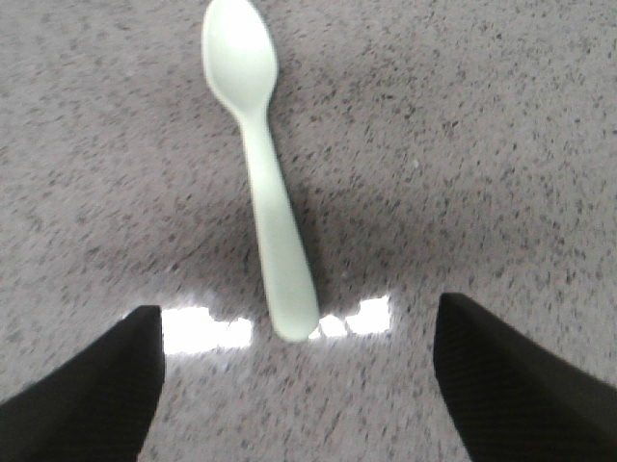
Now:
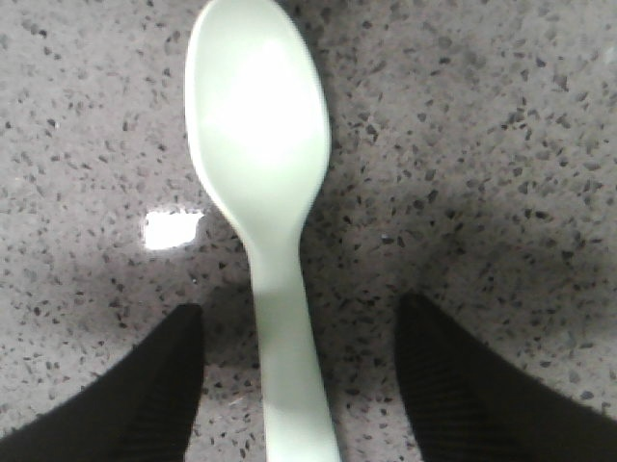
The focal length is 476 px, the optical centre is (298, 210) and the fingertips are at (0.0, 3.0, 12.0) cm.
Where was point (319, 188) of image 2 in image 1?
[275, 81]
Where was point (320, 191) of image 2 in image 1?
[276, 85]
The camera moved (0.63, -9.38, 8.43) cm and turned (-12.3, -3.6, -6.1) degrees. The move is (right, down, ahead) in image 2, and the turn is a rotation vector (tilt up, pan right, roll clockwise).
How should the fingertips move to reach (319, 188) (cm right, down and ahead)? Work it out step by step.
Match in image 1: (275, 81)
Lens distortion: small
With the camera's turn undone = (275, 81) rotated by (12.3, 3.6, 6.1) degrees = (325, -37)
Parallax in y = -37 - 188 = -225 px
Pixels from centre = -37 - 210 = -247 px
Depth = (focal length × move down - pixels from centre × move ahead) / parallax = (476 × (-9.38) - (-247) × 8.43) / (-225) = (-4464.88 - (-2082.21)) / (-225) = -2382.67 / (-225) = 10.6 cm
Right of the camera = (x - centre x) × depth / focal length = (319 - 298) × 10.6 / 476 = 0.5 cm
Down from the camera = (y - centre y) × depth / focal length = (188 - 210) × 10.6 / 476 = -0.5 cm
From the fingertips = (right, down, depth) - fingertips = (0.5, -0.5, 10.6) - (0.0, 3.0, 12.0) = (0.5, -3.5, -1.4) cm
Is that point where the fingertips would close? no
